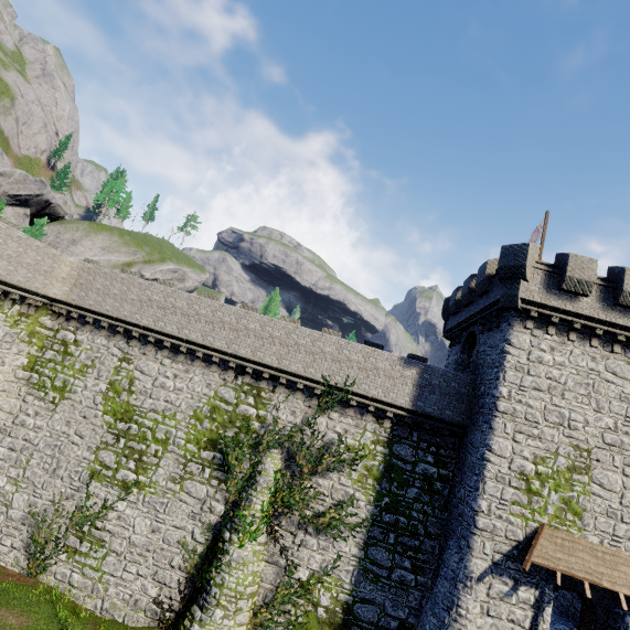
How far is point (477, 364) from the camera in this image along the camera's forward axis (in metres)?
19.3

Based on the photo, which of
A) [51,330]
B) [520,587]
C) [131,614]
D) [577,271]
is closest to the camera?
[520,587]

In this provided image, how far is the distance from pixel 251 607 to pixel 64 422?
13.7m

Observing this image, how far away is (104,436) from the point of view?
1989 centimetres

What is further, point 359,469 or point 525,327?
point 359,469

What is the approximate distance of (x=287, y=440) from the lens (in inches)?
740

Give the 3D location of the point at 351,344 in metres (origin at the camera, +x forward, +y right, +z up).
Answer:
(19.53, 2.04, -1.65)

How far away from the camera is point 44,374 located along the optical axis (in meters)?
20.9

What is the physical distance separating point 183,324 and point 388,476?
45.5ft

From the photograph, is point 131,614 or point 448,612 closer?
point 448,612

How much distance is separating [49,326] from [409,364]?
21083mm

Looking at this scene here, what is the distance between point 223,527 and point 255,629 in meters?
4.73

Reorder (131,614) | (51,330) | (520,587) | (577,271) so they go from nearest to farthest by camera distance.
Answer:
(520,587)
(577,271)
(131,614)
(51,330)

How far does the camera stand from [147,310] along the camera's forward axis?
20797mm

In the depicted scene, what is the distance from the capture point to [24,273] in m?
19.2

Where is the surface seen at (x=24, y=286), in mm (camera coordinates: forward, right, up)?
(19426, -15480, 1544)

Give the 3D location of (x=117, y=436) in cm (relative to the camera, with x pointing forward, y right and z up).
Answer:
(1985, -1072, -660)

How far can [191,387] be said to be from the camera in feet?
66.1

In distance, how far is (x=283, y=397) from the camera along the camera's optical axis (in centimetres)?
1966

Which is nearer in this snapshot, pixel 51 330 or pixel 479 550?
pixel 479 550

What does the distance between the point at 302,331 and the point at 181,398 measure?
7690mm

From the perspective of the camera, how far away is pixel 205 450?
63.5ft

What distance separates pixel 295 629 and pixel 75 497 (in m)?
13.0
